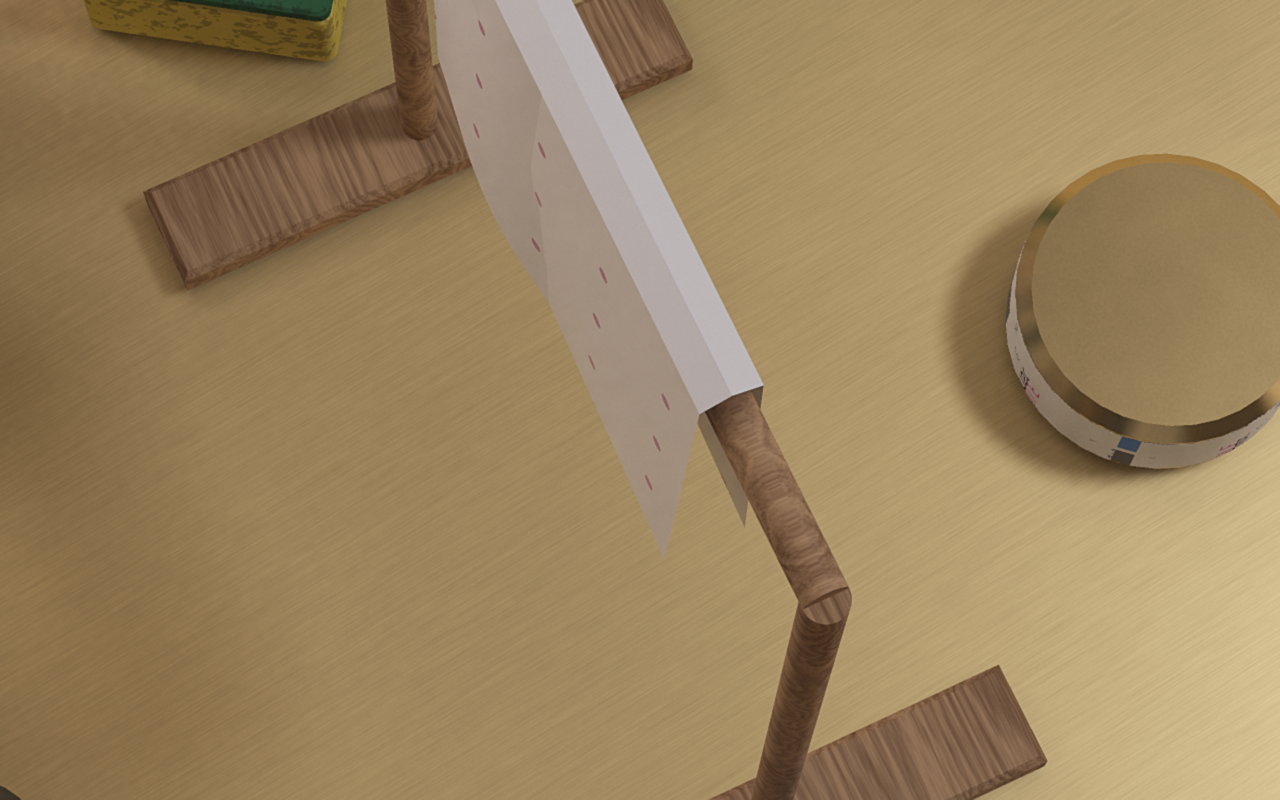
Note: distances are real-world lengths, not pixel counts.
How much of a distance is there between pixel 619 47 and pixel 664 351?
334 mm

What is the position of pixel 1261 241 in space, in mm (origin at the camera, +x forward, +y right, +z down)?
(1107, 174, -44)

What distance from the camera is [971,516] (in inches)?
44.09

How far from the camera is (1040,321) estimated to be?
3.607 ft

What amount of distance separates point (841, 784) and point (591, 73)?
1.025ft

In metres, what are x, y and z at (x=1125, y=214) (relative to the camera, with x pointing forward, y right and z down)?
(1.108, 0.136, -0.052)

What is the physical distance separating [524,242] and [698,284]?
4.60 inches

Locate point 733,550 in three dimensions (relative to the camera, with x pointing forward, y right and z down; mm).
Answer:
(1116, 26, 42)

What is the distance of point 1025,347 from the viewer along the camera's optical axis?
1.103 metres

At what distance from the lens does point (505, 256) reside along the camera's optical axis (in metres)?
1.139

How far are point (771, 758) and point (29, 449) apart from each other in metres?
0.271

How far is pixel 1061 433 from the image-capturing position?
3.682 feet

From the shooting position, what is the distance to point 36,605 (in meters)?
1.108

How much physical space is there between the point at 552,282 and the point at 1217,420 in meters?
0.249

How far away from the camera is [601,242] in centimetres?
84.0

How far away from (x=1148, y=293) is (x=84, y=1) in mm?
315

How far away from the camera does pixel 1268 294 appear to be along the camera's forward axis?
1.103 metres

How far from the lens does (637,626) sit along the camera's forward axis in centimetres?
110.9
